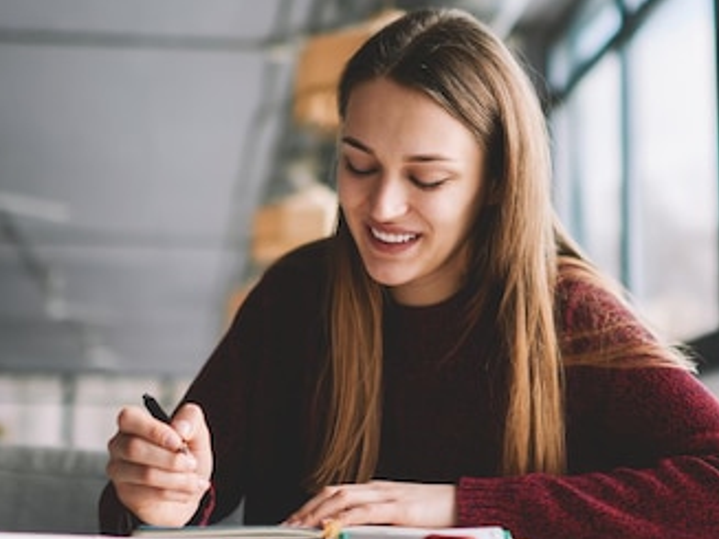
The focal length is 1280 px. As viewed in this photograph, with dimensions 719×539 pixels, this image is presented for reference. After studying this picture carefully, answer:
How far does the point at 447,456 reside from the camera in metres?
1.50

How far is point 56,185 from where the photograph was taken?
21.6ft

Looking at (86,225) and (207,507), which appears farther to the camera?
(86,225)

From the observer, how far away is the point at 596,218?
4.83 meters

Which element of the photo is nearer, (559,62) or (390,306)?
(390,306)

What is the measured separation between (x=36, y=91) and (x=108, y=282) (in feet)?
11.8

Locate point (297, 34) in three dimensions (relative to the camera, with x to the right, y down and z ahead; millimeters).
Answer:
(-228, -876, 4800)

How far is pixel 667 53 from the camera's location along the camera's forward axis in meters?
3.91

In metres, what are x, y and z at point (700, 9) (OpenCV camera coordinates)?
(0.97, -0.74, 3.63)

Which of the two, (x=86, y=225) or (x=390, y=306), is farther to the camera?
(x=86, y=225)

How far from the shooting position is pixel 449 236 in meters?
1.50

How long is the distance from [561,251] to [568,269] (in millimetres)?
54

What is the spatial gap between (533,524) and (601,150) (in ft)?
12.2

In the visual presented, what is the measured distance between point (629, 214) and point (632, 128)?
291 mm

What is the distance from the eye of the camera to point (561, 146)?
5032 mm

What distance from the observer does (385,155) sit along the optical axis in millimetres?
1469

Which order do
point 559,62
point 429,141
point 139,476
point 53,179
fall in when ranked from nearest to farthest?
1. point 139,476
2. point 429,141
3. point 559,62
4. point 53,179

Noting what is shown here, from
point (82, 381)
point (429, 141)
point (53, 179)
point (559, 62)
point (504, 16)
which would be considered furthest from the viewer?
point (82, 381)

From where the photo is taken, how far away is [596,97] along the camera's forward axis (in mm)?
4712

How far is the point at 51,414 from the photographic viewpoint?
9162 millimetres

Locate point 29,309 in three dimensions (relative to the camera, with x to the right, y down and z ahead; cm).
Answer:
(-248, 30, 980)

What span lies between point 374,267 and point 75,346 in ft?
34.8

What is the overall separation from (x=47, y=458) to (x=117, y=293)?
7609 mm
